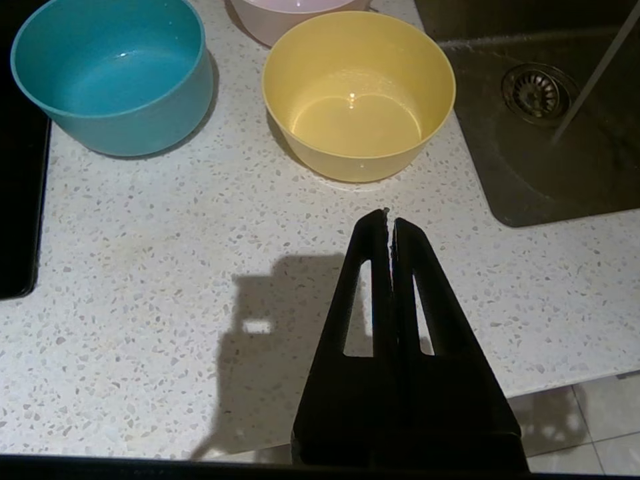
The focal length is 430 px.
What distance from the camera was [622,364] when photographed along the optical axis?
255 mm

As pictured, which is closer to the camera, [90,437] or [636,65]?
[90,437]

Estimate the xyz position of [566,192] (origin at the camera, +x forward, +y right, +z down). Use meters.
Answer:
(0.306, 0.179, -0.035)

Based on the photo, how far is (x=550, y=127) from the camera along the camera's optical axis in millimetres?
334

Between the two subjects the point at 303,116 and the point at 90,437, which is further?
the point at 303,116

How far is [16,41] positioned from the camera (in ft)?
0.93

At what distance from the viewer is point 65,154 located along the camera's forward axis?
0.32 metres

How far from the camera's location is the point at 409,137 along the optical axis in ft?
1.05

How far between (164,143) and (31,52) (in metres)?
0.10

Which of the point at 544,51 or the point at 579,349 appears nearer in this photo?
the point at 579,349

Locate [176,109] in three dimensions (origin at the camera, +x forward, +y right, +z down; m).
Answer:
(0.281, -0.091, -0.083)

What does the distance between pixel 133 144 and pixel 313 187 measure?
0.12 metres

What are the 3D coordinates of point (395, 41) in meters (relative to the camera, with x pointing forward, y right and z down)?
(0.312, 0.055, -0.143)

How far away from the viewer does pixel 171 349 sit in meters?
0.26

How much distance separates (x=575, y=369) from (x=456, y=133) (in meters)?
0.18

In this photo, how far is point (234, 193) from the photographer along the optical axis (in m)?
0.30

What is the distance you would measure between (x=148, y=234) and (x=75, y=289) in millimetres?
54

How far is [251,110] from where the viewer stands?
0.33 m

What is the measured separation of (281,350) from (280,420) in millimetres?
39

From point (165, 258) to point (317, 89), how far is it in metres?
0.17

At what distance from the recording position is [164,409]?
246 mm
